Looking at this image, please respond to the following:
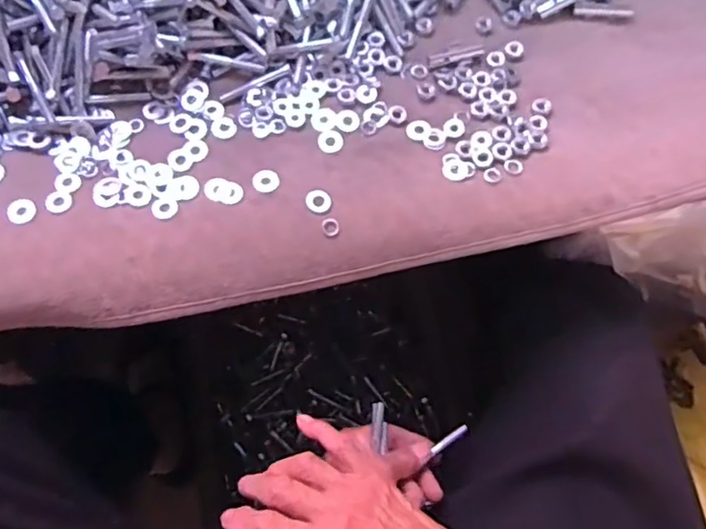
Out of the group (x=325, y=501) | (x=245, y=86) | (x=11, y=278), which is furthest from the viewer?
(x=245, y=86)

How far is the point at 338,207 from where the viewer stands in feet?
1.34

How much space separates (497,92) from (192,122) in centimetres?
22.4

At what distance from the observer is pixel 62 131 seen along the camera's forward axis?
40.5 centimetres

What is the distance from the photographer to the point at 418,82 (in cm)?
45.0

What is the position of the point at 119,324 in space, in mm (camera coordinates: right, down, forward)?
(-155, 40, 386)

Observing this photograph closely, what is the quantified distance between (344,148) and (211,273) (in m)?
0.13

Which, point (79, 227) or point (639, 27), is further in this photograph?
point (639, 27)

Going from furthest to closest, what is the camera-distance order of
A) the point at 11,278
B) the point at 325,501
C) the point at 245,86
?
1. the point at 245,86
2. the point at 11,278
3. the point at 325,501

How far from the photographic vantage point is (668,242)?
47.7cm

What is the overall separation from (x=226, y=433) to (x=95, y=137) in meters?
0.38

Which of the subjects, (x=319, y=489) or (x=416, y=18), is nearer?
(x=319, y=489)

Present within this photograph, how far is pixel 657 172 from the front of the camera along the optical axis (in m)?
0.43

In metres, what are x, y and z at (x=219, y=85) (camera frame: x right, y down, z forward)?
(-0.099, -0.132, 0.435)

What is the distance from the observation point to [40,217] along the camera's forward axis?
0.39 metres

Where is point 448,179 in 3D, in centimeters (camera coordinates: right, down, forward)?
(6.6, -6.0, 42.6)

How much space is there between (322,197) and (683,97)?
269 mm

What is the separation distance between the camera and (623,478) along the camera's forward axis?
0.45m

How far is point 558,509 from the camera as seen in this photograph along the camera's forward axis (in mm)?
451

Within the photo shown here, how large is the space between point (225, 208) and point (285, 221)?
42 mm

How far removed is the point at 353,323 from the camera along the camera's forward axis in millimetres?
791

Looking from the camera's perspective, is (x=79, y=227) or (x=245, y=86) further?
(x=245, y=86)

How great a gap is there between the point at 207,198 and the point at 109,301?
3.75 inches
